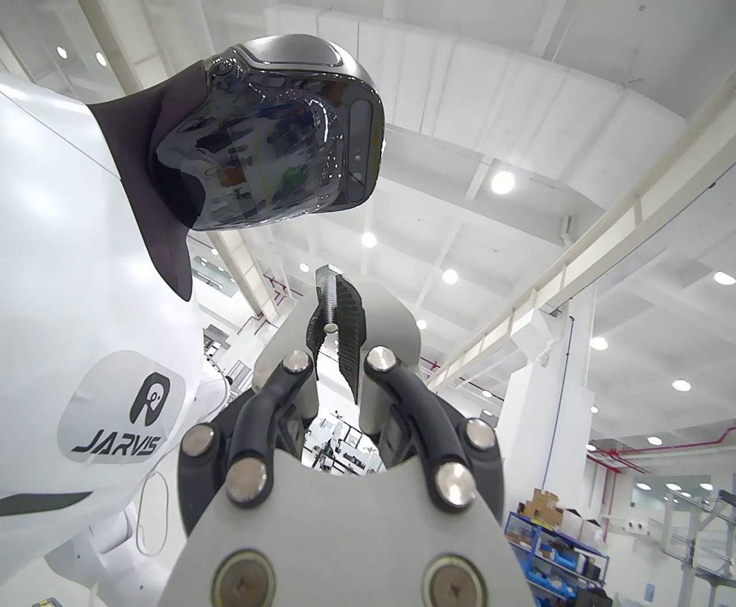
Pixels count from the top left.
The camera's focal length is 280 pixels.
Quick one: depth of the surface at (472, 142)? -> Approx. 370.6 centimetres.
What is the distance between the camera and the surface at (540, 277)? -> Approx. 443.2 centimetres.
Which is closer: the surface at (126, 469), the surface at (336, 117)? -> The surface at (126, 469).
